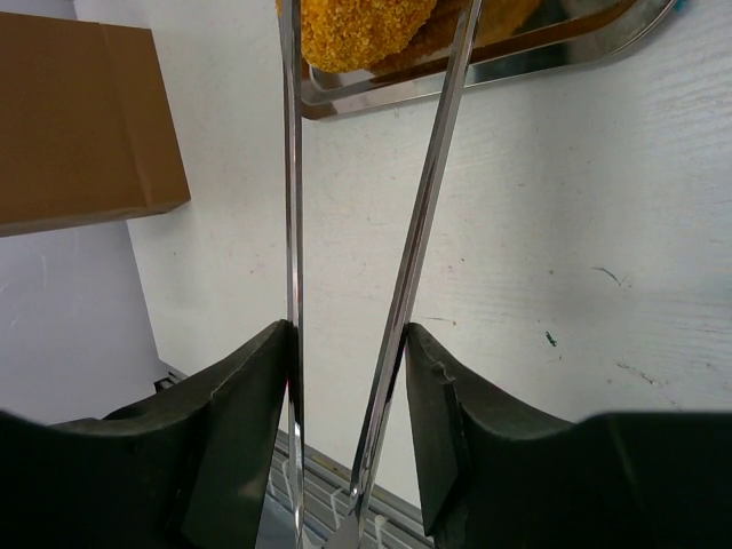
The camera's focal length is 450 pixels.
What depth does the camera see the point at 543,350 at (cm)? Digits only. 23.2
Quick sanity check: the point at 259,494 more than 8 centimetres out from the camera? yes
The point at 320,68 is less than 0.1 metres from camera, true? no
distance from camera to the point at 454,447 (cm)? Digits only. 7.0
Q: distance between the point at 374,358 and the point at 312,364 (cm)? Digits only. 9.5
